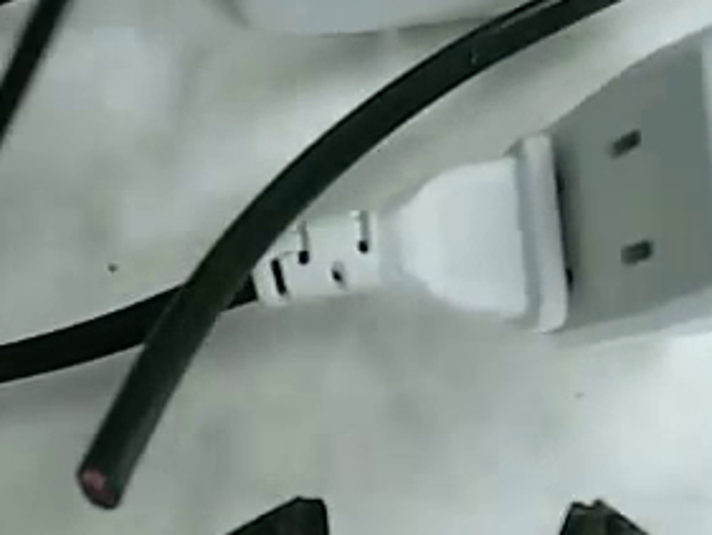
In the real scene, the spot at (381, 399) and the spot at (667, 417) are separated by 4.0 centimetres, point to point.
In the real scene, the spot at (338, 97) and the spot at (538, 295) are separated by 4.5 centimetres, point to point.
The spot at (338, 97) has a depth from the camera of 16.6 centimetres.
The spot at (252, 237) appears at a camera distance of 12.7 centimetres.
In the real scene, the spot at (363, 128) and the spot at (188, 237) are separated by 3.7 centimetres, point to point.
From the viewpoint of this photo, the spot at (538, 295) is 14.1 centimetres away.
